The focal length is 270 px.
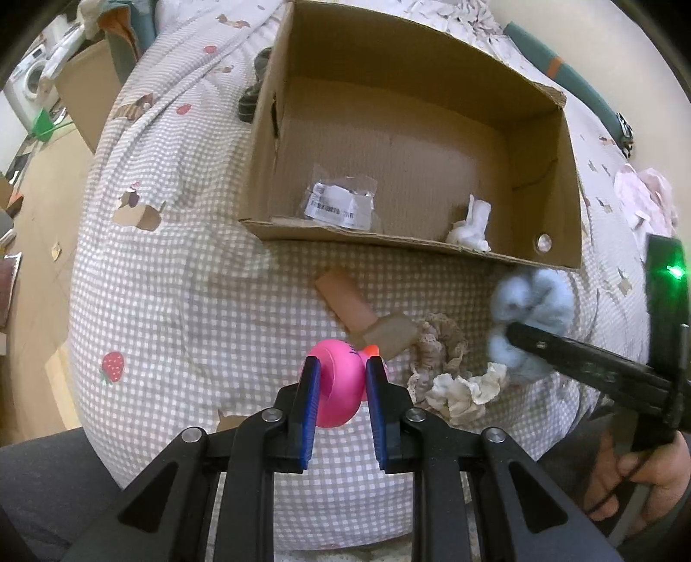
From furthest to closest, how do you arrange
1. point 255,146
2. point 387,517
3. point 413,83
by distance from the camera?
point 413,83, point 387,517, point 255,146

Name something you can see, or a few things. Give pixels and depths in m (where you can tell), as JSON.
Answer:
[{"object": "open cardboard box", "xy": [570, 182]}, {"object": "cream crumpled cloth", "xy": [462, 391], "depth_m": 0.159}, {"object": "pink round toy", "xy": [339, 389], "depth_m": 0.108}, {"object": "clear plastic packet", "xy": [341, 203]}, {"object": "beige lace scrunchie", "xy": [436, 350]}, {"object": "small white plush", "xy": [471, 225], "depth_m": 0.229}]

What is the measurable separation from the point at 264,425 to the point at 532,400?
25.9 centimetres

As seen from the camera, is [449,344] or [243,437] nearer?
[243,437]

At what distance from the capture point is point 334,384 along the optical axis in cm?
10.8

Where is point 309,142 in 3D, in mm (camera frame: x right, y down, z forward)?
(-30, -137, 211)

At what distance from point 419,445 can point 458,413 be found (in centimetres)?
12.6

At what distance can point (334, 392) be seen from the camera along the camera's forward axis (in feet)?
0.352

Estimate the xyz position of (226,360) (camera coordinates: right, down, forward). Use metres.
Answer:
(-0.081, 0.046, 0.169)

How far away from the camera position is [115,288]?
16.1 centimetres

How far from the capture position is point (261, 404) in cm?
16.6

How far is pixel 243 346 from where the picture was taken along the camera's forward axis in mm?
174

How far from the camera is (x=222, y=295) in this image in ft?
0.573

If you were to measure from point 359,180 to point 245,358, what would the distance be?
17.3 cm

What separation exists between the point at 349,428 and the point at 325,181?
0.196 metres

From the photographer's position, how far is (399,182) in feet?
0.747

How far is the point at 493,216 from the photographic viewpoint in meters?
0.252

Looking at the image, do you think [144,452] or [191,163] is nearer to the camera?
[144,452]
